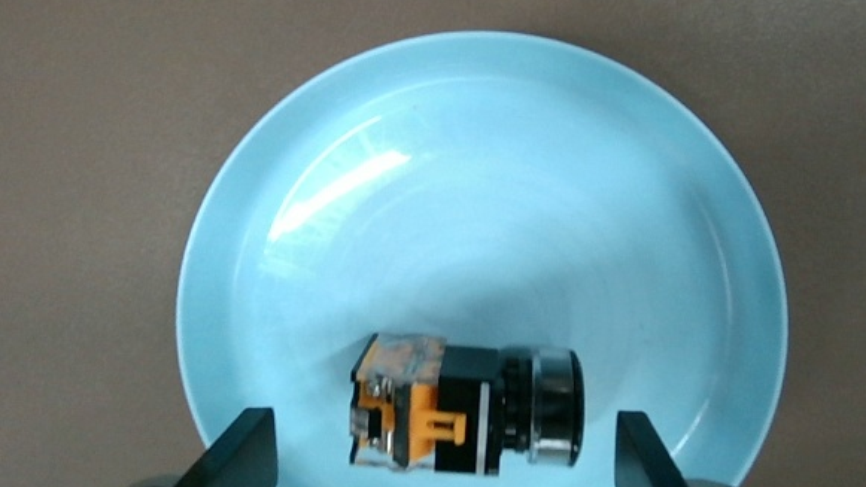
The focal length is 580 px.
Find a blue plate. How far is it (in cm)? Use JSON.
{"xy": [449, 128], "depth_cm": 17.9}
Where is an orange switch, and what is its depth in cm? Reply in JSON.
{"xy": [465, 407], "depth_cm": 16.1}
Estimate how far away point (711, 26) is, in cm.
17.9
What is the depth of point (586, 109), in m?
0.173
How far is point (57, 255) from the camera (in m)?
0.196
